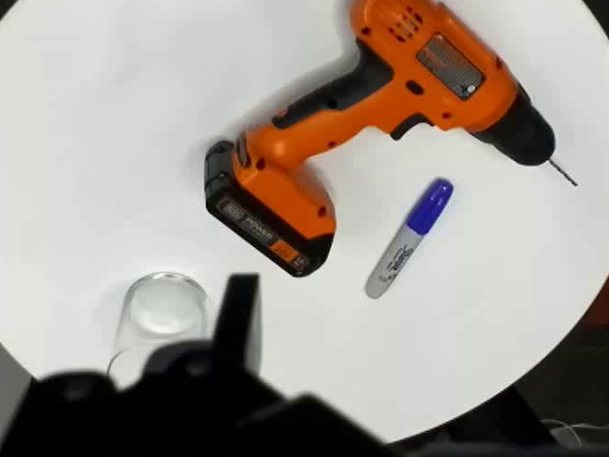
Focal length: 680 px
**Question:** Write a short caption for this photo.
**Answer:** Workshop items on a round white table

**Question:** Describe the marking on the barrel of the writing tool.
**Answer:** Dark printed lettering

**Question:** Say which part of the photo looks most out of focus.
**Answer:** The black gripper at the bottom

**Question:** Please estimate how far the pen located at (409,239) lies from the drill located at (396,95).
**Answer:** 153 mm

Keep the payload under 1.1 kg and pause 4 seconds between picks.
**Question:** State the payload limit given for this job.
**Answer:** 1.1 kg

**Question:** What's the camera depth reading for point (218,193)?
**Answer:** 479 mm

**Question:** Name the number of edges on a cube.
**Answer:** 12

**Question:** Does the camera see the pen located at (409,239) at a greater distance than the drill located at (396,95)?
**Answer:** yes

